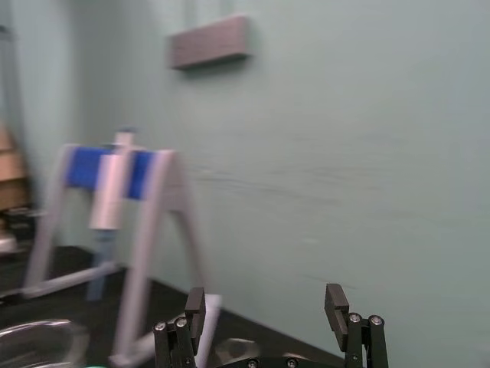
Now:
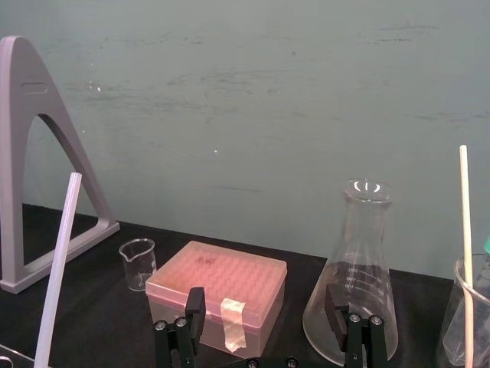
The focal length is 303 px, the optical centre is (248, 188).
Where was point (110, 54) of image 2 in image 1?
[224, 143]
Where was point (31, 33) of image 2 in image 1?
[164, 124]
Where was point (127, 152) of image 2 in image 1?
[225, 228]
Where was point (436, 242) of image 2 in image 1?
out of view
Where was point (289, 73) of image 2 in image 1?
[395, 172]
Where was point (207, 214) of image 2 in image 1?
[295, 301]
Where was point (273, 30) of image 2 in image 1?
[380, 131]
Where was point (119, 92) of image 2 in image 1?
[227, 175]
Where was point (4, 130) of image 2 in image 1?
[148, 224]
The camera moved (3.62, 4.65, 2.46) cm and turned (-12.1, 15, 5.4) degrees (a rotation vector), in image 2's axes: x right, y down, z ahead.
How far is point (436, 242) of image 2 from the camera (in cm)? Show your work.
In image 1: out of view, so can't triangulate
Depth by eye ≈ 60.6 cm
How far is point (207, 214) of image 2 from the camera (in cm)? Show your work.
In image 1: (295, 301)
Lens distortion: small
Without the rotation = (295, 301) rotated by (12.1, -15, -5.4) degrees = (222, 231)
Shift in y = 231 − 214 = 17 px
Pixels from centre = 231 − 188 = 43 px
Depth = (focal length × move down − pixels from centre × move ahead) / shift = (303 × 4.65 − 43 × 2.46) / 17 = (1408.95 − 105.78) / 17 = 1303.17 / 17 = 76.7 cm
